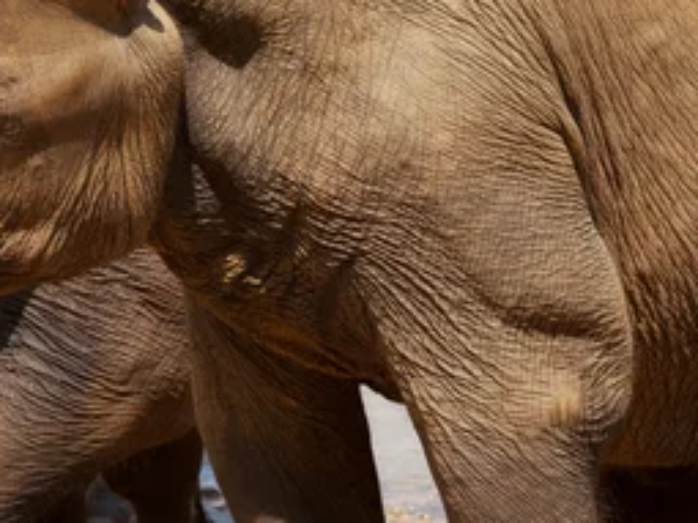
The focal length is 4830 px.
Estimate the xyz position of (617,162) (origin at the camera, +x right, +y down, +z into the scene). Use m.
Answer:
(0.35, -0.13, 6.41)

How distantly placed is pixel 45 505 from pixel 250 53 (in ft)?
7.55

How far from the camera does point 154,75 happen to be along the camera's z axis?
5822 mm

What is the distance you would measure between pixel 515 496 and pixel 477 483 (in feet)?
0.18

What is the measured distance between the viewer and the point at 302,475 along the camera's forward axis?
6882 millimetres

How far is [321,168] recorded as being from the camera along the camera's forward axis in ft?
19.7

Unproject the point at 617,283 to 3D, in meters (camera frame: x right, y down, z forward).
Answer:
(0.35, 0.03, 6.27)

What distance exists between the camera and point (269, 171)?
19.8 feet

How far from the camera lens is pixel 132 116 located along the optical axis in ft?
19.1

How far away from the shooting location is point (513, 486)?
6223 mm

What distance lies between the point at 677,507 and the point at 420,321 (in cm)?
167

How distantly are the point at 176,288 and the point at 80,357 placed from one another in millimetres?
243

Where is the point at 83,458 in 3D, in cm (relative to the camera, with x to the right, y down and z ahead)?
(-45, 33, 816)

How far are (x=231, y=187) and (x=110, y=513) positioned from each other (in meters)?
5.75

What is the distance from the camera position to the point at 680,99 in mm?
6455

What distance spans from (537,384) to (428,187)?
334mm

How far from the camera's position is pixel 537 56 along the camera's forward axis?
6.14 meters

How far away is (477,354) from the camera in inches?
241
